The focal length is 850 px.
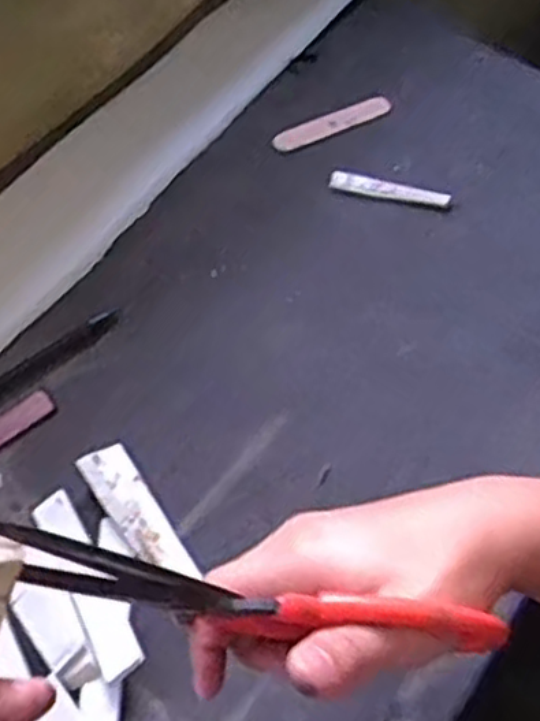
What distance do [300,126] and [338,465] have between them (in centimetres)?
25.1

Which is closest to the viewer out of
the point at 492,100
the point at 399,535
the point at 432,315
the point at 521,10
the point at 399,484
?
the point at 399,535

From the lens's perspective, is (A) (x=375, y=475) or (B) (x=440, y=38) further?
(B) (x=440, y=38)

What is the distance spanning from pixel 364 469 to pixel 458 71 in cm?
32.0

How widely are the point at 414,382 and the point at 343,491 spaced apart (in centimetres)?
7.6

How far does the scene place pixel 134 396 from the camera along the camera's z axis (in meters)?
0.516

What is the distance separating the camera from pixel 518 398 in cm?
47.8

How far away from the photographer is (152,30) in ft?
2.167

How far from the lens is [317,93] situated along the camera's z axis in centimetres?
60.9

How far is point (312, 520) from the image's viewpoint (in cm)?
34.1

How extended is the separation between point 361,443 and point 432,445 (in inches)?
1.55

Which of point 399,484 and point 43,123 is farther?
point 43,123

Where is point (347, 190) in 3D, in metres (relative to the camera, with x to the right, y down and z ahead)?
(0.053, -0.115, 0.563)

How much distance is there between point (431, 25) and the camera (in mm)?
633

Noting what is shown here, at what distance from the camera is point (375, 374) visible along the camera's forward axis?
496 mm

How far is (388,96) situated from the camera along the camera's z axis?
59.7cm

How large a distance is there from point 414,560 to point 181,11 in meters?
0.516

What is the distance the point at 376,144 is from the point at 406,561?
343mm

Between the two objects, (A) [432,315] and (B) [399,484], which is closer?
(B) [399,484]

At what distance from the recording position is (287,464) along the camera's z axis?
481 mm

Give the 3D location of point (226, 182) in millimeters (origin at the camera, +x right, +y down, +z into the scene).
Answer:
(-30, -122, 574)

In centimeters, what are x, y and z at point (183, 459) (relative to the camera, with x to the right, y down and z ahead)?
(-4.8, 5.4, 49.3)

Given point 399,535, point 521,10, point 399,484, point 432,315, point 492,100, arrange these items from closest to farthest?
point 399,535, point 399,484, point 432,315, point 492,100, point 521,10
